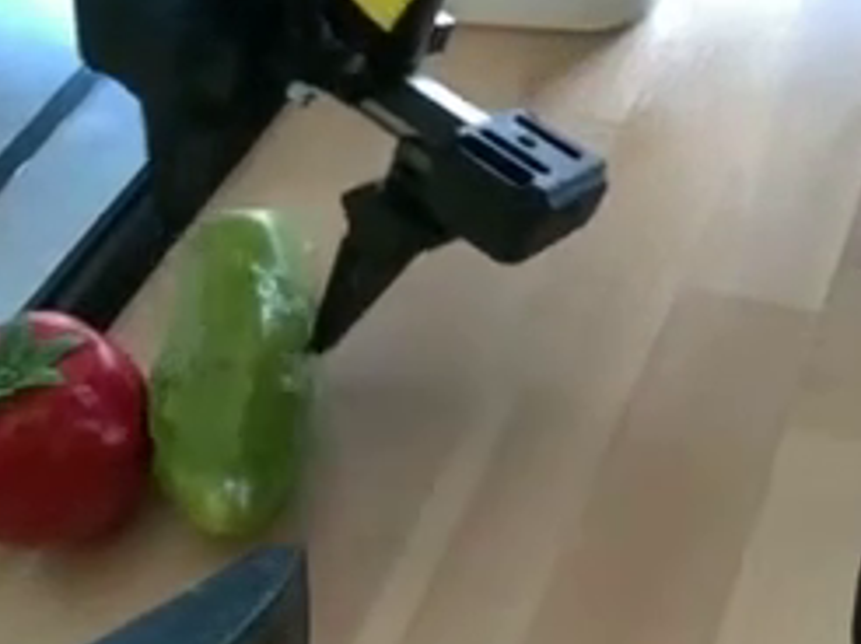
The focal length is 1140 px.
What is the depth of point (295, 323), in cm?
34.7
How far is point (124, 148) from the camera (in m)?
1.943
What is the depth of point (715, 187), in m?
0.406
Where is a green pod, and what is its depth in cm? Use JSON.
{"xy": [232, 376], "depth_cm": 33.1}
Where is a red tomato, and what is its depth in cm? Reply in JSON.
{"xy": [29, 425], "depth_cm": 31.2}
